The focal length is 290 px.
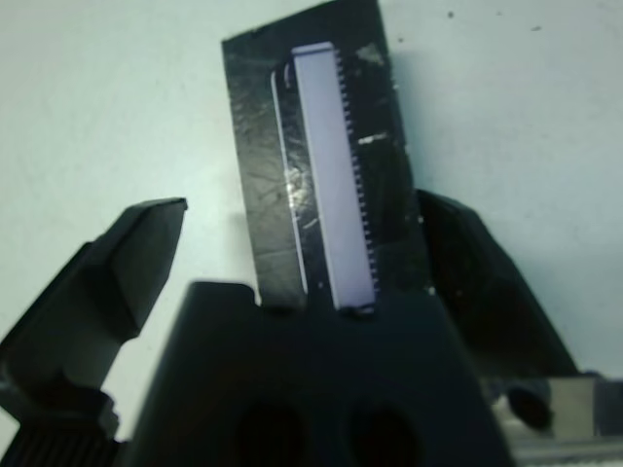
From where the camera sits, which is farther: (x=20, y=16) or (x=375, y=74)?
(x=20, y=16)

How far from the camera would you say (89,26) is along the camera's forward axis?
125mm

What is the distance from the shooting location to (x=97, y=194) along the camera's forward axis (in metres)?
0.125

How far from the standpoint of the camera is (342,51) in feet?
0.287

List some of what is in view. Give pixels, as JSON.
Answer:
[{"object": "lid", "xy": [326, 186]}]

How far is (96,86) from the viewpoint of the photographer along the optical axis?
12.5 centimetres

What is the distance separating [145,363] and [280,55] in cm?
13.4

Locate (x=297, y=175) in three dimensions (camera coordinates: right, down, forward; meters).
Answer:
(0.000, -0.019, 0.089)

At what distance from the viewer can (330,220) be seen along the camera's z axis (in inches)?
3.41

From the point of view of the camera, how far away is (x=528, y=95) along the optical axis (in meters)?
0.106

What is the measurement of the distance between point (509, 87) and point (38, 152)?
0.657ft

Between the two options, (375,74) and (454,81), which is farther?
(454,81)

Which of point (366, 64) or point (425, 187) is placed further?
point (425, 187)

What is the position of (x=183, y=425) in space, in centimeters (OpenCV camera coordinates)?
(-1.5, 2.6, 3.8)

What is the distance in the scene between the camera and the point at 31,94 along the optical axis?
129mm

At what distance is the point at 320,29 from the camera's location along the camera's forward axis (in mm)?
88

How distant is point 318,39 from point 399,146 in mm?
42

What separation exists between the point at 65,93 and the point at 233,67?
0.091 metres
